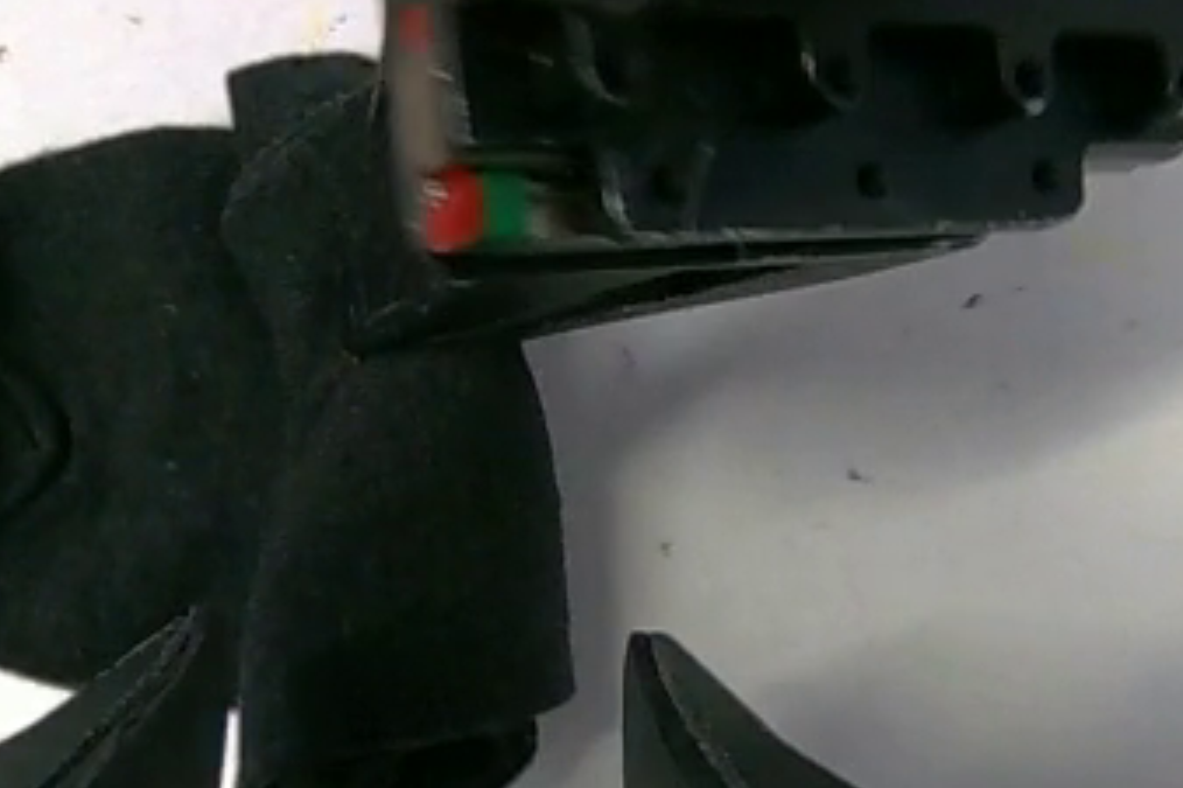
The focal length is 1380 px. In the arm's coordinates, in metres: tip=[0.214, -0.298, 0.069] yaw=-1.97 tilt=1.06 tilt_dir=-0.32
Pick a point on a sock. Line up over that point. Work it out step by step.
Sock: at (50, 362)
Spot straight below the gripper: (458, 670)
Offset right in the picture ≈ -0.068 m
Offset up in the picture ≈ 0.047 m
Picture right, in the arm's axes = (cos(yaw), sin(yaw)) = (cos(-1.97), sin(-1.97)) = (-0.389, -0.921)
Picture up, in the arm's axes = (-sin(yaw), cos(yaw)) = (0.921, -0.389)
Move = offset right * picture right + offset up * picture up = -0.068 * (-0.389, -0.921) + 0.047 * (0.921, -0.389) = (0.070, 0.044) m
New position = tip + move = (0.214, -0.298) + (0.070, 0.044) = (0.284, -0.254) m
Length of the move = sqrt(0.070^2 + 0.044^2) = 0.083 m
Lined up before moving (within 0.02 m)? 0.083 >= 0.02, so no
